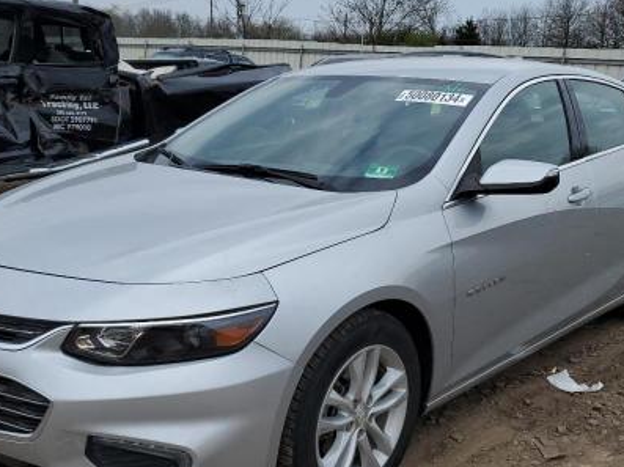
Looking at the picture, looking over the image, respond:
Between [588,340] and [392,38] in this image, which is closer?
[588,340]

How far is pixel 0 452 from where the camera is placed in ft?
8.12

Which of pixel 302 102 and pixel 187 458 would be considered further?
pixel 302 102

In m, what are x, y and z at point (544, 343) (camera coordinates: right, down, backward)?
(1.12, 0.53, -3.98)

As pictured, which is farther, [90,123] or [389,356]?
[90,123]

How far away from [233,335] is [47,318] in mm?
545

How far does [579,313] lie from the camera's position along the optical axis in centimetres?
423

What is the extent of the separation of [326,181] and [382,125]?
0.46 metres

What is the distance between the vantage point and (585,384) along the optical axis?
4239mm

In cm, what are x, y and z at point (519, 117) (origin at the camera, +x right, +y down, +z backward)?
(94, -53, -379)

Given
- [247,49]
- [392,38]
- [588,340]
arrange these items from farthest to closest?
1. [392,38]
2. [247,49]
3. [588,340]

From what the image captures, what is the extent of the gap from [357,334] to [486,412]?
4.62ft

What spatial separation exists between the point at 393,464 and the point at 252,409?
890 mm

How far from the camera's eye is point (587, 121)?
14.2 ft

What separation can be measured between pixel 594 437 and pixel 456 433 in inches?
24.5

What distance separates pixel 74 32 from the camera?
7728 mm

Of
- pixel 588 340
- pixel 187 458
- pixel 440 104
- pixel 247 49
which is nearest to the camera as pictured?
pixel 187 458

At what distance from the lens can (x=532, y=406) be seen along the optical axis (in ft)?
13.0

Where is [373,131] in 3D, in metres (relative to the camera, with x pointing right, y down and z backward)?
(0.26, -0.44, -3.57)

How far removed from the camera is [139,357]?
240cm

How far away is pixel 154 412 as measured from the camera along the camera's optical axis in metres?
2.36

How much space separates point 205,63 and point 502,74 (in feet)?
21.0

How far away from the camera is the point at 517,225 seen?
353 cm
